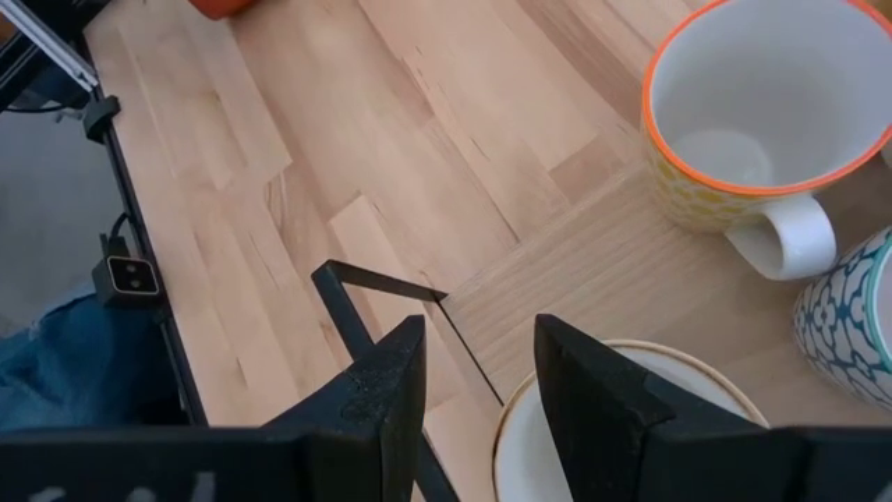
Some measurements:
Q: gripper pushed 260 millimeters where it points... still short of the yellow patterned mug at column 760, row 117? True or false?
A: False.
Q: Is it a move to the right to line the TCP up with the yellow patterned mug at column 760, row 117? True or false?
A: True.
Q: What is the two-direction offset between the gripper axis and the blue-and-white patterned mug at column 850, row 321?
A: Right by 0.131 meters, down by 0.021 meters.
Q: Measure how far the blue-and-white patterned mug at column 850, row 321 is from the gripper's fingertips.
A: 0.140 meters.
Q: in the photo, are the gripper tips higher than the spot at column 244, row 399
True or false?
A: True.
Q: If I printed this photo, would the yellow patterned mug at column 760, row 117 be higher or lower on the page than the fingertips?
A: Higher.
